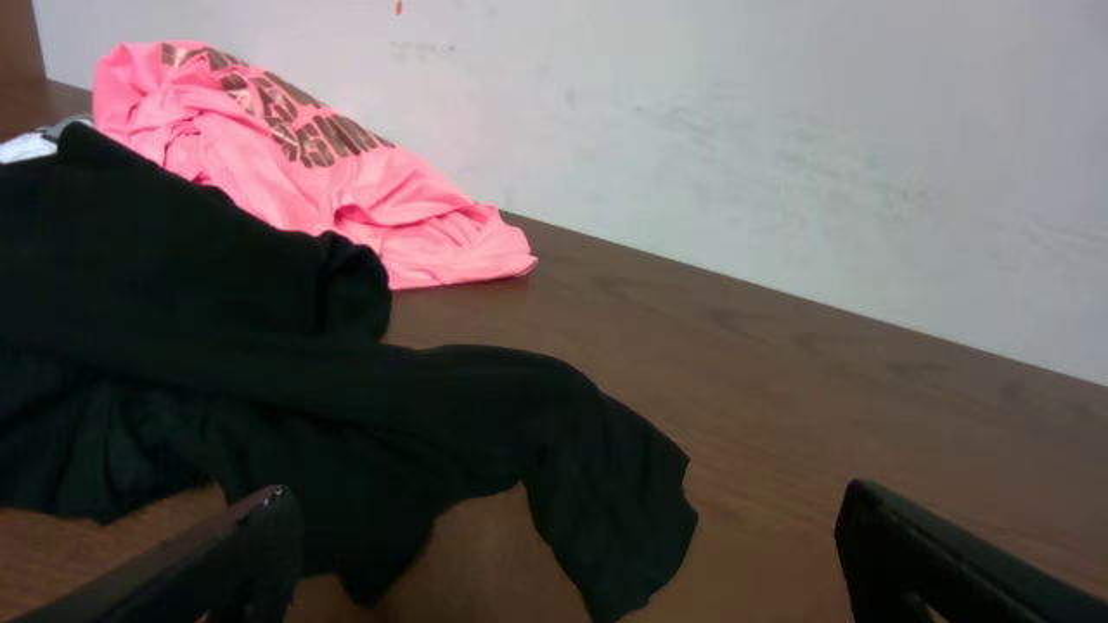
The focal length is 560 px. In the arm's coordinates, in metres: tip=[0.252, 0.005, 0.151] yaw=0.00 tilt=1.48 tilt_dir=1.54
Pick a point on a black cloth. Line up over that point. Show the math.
Black cloth: at (198, 364)
Going straight down, the gripper lands: below the image
Error right in the image ~ -0.124 m
Error up in the image ~ 0.118 m
Image right, in the arm's axes = (cos(yaw), sin(yaw)) = (cos(0.00), sin(0.00)) = (1.000, 0.000)
Image up, in the arm's axes = (-sin(yaw), cos(yaw)) = (0.000, 1.000)
Move = error right * image right + error up * image up = -0.124 * (1.000, 0.000) + 0.118 * (0.000, 1.000) = (-0.124, 0.118) m
New position = tip + move = (0.252, 0.005) + (-0.124, 0.118) = (0.128, 0.123) m
Distance to move = sqrt((-0.124)**2 + 0.118**2) = 0.171 m
Lined up before moving (within 0.02 m)? 0.171 >= 0.02, so no
